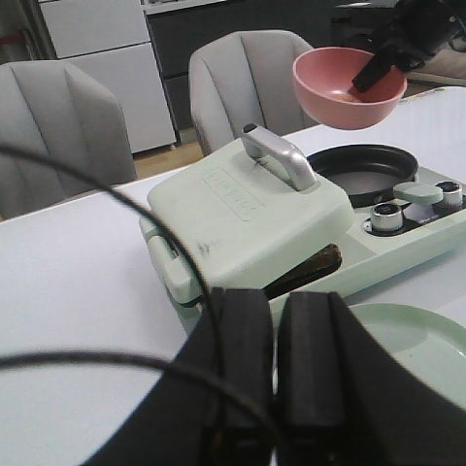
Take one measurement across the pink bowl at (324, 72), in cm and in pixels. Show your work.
Physical size ≈ 12.4 cm
Opposite edges: (294, 84), (403, 93)
Size in the image = √((403 - 294)² + (93 - 84)²) = 109 px
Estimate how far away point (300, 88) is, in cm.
55.2
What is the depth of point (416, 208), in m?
0.542
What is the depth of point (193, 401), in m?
0.072
